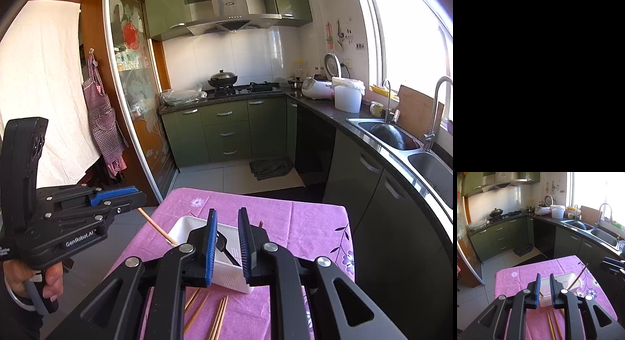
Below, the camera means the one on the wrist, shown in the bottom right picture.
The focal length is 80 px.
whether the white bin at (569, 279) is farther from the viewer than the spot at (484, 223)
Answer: No.
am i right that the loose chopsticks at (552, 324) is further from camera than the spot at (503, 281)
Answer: No.
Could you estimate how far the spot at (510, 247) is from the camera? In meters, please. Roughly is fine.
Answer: The camera is separated from the spot at (510, 247) by 1.76 m.
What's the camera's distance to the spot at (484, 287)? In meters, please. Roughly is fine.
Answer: The spot at (484, 287) has a depth from the camera of 1.06 m.
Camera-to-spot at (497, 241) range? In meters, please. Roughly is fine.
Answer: Along the camera's viewing axis, the spot at (497, 241) is 1.48 m out.
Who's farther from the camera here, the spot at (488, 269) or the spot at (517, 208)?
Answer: Depth comparison of the spot at (488, 269) and the spot at (517, 208): the farther is the spot at (517, 208).
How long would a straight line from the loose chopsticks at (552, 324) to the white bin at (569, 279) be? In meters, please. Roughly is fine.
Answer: The distance of the loose chopsticks at (552, 324) from the white bin at (569, 279) is about 0.21 m.
